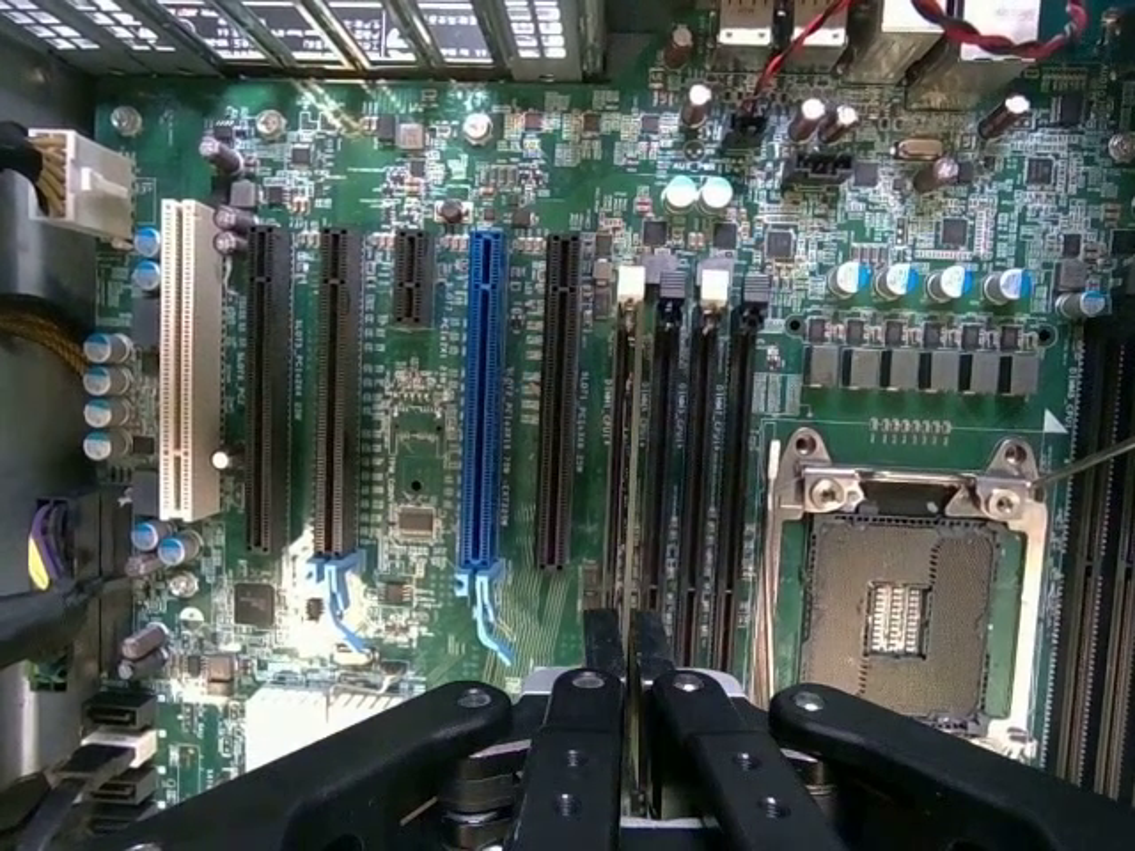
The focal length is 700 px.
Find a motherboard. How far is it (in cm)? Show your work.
Location: (490, 362)
Endpoints: (102, 425), (1078, 375)
Size in pixels = sqrt((1078 - 102)^2 + (425 - 375)^2) = 977 px
Physical size ≈ 26.6 cm
Depth = focal length * physical size / size in pixels = 700 * 26.6 / 977 = 19.1 cm
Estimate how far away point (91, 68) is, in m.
0.19
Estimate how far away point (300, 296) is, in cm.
19.4
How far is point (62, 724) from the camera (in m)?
0.20
